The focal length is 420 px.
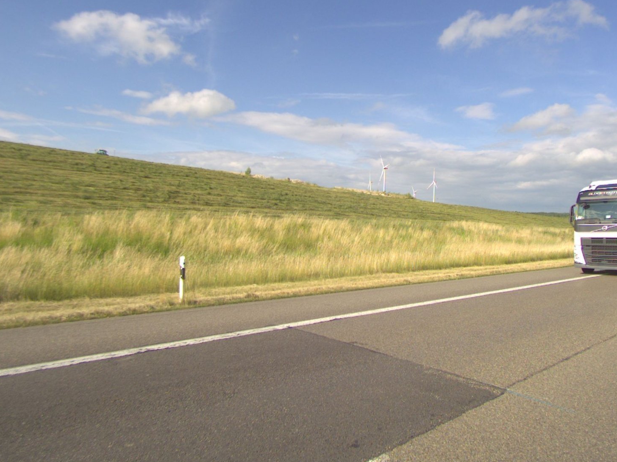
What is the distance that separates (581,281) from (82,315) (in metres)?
13.9

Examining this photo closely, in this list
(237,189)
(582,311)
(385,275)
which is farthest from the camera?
(237,189)

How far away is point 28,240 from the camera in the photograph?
58.1 feet

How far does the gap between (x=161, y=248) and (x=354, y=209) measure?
3756cm

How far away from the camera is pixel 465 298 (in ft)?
32.0

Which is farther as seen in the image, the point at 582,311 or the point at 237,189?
the point at 237,189

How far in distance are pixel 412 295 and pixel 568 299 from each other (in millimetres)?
3587

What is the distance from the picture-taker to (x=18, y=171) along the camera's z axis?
3884 cm

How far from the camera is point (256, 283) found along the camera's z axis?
13487 millimetres

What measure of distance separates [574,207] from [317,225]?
18.5 meters

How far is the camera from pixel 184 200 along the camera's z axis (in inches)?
1488

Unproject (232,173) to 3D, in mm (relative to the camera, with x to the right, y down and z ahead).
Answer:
(-14216, -10400, 80074)

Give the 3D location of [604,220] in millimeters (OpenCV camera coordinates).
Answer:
(11619, -416, 15956)

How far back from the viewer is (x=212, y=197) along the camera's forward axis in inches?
1677

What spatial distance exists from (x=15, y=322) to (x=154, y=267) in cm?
533

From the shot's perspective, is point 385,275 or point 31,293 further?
point 385,275

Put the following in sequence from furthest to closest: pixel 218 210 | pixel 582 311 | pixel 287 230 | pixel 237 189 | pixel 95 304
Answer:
pixel 237 189 → pixel 218 210 → pixel 287 230 → pixel 95 304 → pixel 582 311

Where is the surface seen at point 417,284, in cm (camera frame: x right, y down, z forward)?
(339, 161, 1293)

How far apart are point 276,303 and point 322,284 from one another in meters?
3.53

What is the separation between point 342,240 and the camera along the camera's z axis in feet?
87.3

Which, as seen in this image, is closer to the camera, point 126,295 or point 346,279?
point 126,295

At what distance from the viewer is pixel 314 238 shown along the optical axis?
26.5m

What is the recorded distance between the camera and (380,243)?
82.2 feet
